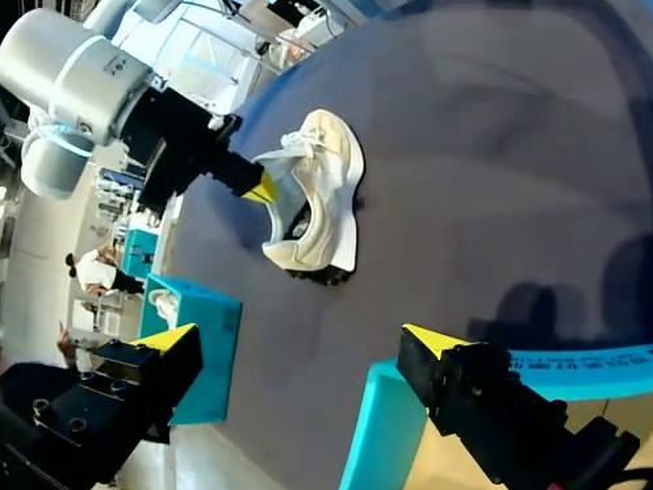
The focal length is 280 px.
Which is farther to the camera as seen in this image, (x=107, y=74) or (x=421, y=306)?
(x=421, y=306)

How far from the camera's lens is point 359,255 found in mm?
388

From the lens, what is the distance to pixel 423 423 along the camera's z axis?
255mm

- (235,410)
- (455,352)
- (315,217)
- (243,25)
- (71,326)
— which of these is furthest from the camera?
(71,326)

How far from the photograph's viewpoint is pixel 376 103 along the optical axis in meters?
0.42

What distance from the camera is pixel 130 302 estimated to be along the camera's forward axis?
15.867ft

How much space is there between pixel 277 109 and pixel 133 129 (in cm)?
52.5

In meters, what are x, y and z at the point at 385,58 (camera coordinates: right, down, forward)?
(0.119, -0.344, 0.427)

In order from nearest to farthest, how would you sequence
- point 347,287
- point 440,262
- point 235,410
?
point 440,262 → point 347,287 → point 235,410

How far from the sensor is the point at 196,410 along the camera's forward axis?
46.9 cm

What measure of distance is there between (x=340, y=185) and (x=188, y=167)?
218 millimetres

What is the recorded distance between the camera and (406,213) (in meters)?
0.35

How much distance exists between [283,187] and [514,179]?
1.009 ft

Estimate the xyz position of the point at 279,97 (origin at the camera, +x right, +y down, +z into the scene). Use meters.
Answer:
(-0.124, -0.401, 0.676)

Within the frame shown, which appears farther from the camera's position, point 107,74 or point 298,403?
point 298,403

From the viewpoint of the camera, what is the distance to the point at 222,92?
3.19 m

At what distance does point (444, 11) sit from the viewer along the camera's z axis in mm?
343

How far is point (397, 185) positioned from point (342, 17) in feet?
2.82

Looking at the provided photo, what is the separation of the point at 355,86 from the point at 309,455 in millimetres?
657

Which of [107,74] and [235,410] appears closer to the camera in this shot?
[107,74]

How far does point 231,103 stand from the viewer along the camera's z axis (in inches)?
108.60

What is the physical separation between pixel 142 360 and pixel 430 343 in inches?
3.60

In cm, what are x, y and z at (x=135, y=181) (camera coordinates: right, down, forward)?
(-342.3, -109.6, 406.7)
